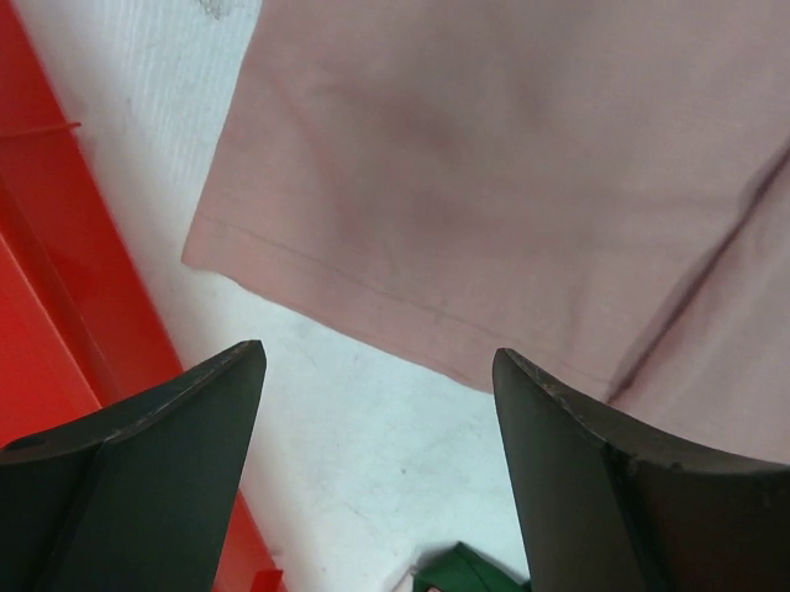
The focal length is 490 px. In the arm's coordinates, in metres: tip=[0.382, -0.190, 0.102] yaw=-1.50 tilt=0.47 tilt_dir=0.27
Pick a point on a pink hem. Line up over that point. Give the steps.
Pink hem: at (372, 290)
Spot straight below the gripper: (402, 259)
Error right in the picture: about -0.014 m
Error up in the picture: about -0.017 m
Picture right, in the arm's axes = (cos(yaw), sin(yaw)) = (cos(-1.50), sin(-1.50)) = (0.071, -0.997)
Picture up, in the arm's axes = (-sin(yaw), cos(yaw)) = (0.997, 0.071)
Move = error right * picture right + error up * picture up = -0.014 * (0.071, -0.997) + (-0.017) * (0.997, 0.071) = (-0.018, 0.013) m
Goal = tip + move = (0.382, -0.190) + (-0.018, 0.013) = (0.364, -0.177) m
Length of the move = sqrt((-0.018)^2 + 0.013^2) = 0.022 m
Lined up before the move (within 0.02 m)? 0.022 >= 0.02, so no
